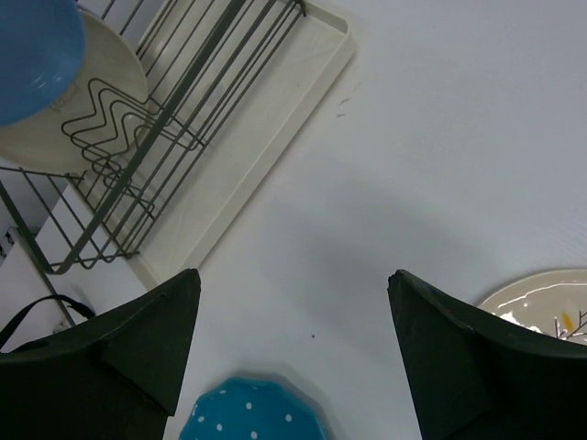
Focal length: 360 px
1. What lateral direction should the gripper take to retreat from the light blue plate at (245, 408)?
right
2. Does a leftward translation of the gripper move it away from the dish rack at (231, 50)?
no
3. On screen, is the dish rack at (231, 50) positioned down or up compared with the light blue plate at (245, 408)?
up
